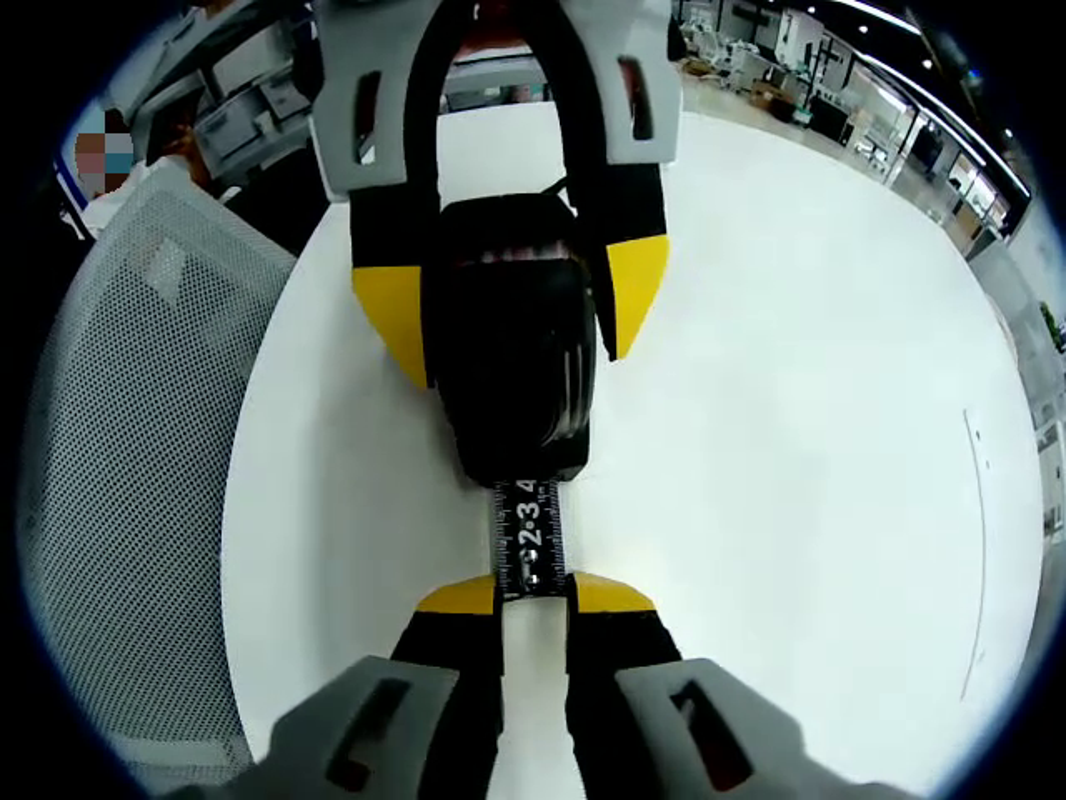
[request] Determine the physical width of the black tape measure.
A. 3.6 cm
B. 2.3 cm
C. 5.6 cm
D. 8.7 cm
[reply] B
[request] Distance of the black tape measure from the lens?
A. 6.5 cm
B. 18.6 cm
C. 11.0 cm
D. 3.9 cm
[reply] C
